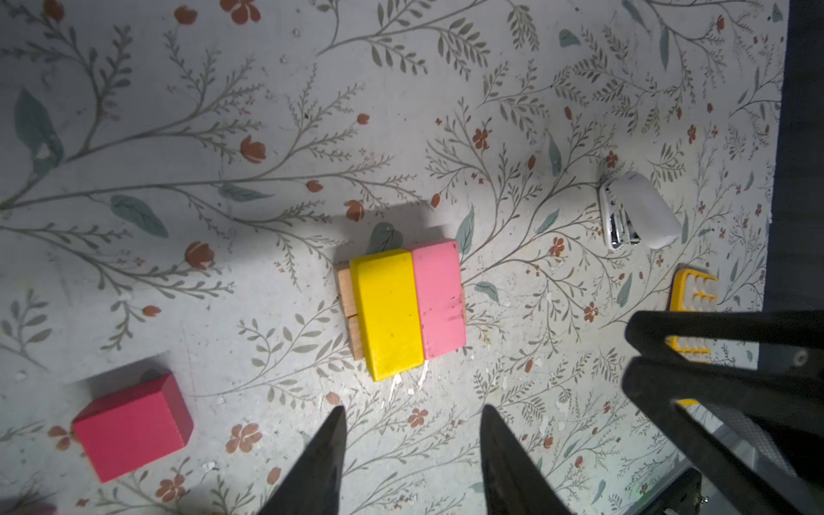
Camera-to-red cube at <133, 426> range? A rough figure will do. Spell it out.
Answer: One hundred twenty-three millimetres
width of the yellow bar at <382, 272>? A rough figure will do. Spell it out.
Answer: Thirty-two millimetres
Measure the straight-line distance from the yellow bar at <382, 272> to the red cube at <133, 426>. A rough figure will do. Spell it out.
Answer: One hundred twenty-two millimetres
How long does the yellow bar at <382, 272> measure from end to end? A rough figure will do. Spell it out.
Answer: Sixty-one millimetres
